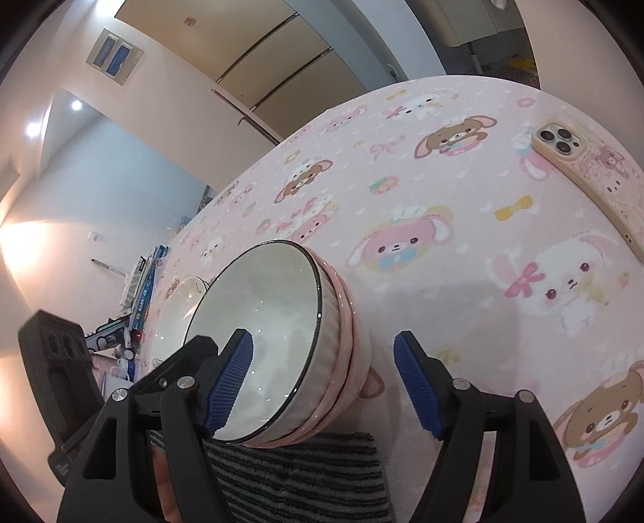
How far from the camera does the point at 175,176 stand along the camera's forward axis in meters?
3.009

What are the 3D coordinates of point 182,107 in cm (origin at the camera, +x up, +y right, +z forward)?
(116.7, -100.2, 130.1)

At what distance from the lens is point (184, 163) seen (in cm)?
170.2

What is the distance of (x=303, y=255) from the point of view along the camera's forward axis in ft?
0.427

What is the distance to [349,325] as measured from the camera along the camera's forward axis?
0.112 metres

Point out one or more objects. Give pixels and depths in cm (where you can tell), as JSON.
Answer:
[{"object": "pink cartoon tablecloth", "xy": [442, 193], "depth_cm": 18.2}, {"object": "pink case", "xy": [583, 172]}, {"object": "striped dark cloth", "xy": [298, 478], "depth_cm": 12.0}]

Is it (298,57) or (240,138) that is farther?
(240,138)

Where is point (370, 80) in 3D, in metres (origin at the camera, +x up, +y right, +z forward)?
(1.310, 0.345, 1.329)

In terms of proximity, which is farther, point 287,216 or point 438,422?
point 287,216

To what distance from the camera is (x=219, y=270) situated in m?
0.374

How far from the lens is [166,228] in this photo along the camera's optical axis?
2697 millimetres

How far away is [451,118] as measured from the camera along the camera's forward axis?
208mm

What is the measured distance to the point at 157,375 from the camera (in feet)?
0.336

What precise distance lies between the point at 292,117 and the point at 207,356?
4.212 feet

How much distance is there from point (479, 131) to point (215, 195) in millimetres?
3625

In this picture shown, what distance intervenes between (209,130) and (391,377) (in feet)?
6.426

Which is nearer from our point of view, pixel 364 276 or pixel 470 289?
pixel 470 289

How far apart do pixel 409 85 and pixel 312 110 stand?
96.9 centimetres
